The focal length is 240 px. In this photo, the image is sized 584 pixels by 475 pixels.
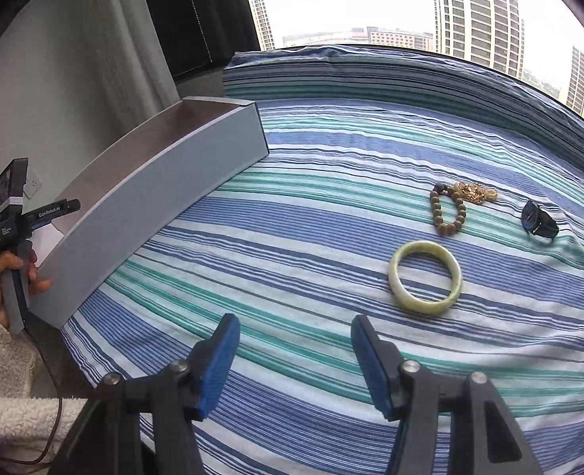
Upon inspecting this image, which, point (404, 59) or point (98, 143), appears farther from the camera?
point (98, 143)

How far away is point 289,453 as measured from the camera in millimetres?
136

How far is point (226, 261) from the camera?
0.273 meters

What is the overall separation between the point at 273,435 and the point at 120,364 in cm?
19.5

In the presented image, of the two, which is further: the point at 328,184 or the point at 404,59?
the point at 404,59

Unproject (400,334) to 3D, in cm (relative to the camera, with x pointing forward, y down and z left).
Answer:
(18.6, 8.3, -9.5)

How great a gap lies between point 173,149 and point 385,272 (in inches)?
12.53

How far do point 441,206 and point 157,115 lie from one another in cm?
63.2

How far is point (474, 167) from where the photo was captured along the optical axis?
0.309m

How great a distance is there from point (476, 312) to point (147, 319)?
0.355 m

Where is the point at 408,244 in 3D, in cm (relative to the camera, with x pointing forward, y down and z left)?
(23.0, 0.6, -11.9)

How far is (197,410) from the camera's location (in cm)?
5.9

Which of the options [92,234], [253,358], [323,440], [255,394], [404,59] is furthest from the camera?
[404,59]

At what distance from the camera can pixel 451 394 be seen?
0.058 meters

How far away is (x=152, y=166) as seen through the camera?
296mm

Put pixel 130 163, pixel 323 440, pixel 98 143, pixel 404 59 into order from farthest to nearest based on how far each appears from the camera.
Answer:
pixel 98 143, pixel 130 163, pixel 404 59, pixel 323 440

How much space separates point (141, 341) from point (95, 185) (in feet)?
1.532

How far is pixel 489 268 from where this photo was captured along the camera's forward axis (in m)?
0.201

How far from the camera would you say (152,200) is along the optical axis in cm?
31.5

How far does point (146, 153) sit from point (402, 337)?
65.4 cm

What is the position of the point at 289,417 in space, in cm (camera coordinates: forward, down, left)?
(15.7, 14.5, 0.2)

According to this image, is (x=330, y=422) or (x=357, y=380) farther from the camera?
(x=357, y=380)

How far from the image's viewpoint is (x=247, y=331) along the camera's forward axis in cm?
21.5
